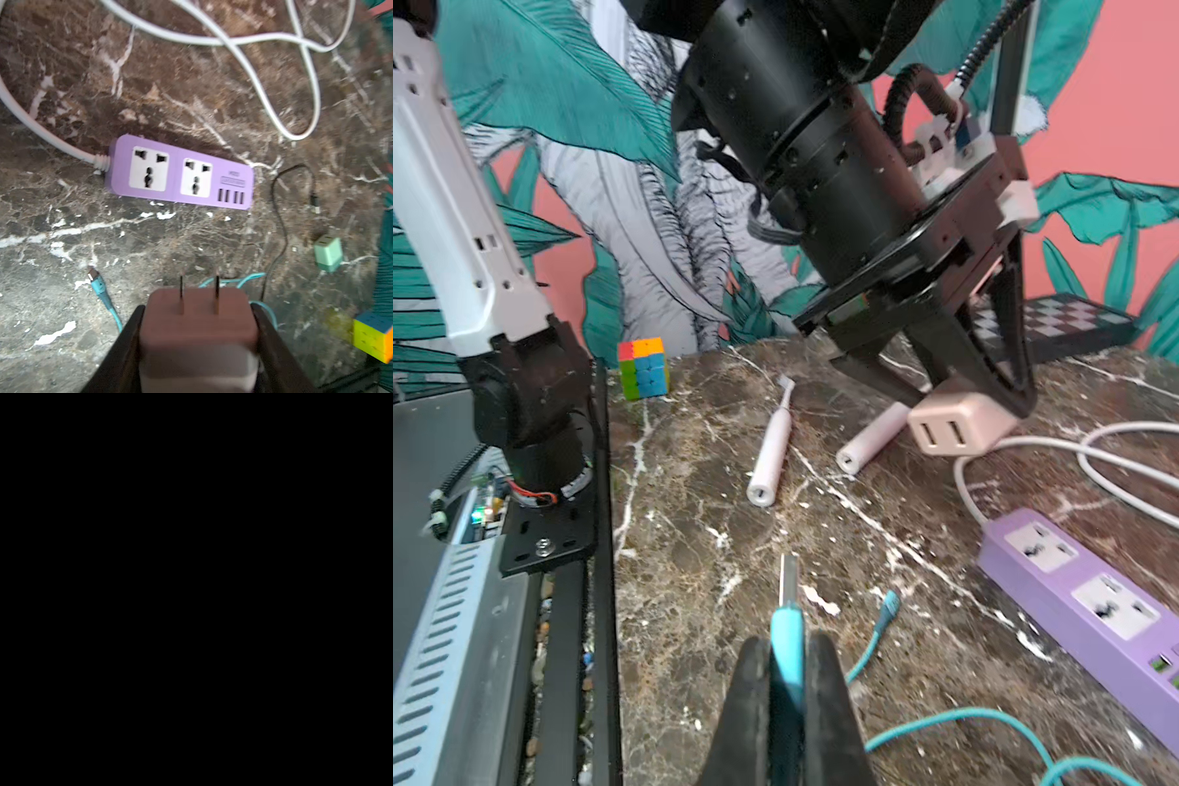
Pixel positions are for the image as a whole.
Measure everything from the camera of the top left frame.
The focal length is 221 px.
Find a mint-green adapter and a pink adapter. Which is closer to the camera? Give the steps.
Mint-green adapter: at (328, 253), depth ~ 36.4 cm
Pink adapter: at (196, 326), depth ~ 7.5 cm
Comparison: 7.5 < 36.4
Answer: pink adapter
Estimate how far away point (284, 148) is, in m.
0.336
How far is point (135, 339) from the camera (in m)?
0.074
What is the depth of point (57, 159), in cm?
18.7
